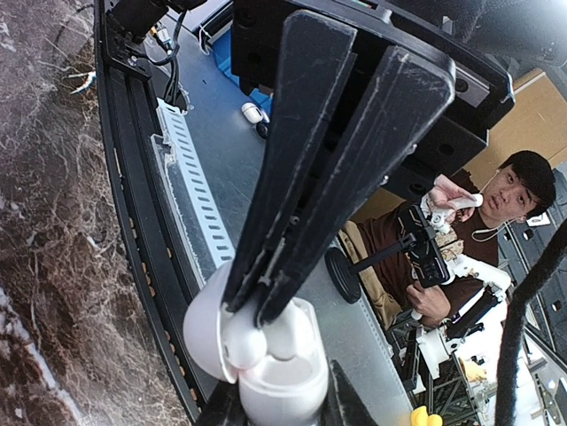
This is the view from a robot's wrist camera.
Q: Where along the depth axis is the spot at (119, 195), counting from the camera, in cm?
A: around 21.0cm
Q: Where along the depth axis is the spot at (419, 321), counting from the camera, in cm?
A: around 82.8cm
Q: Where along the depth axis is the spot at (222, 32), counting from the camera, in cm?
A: around 61.9cm
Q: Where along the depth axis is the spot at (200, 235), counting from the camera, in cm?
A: around 26.9cm
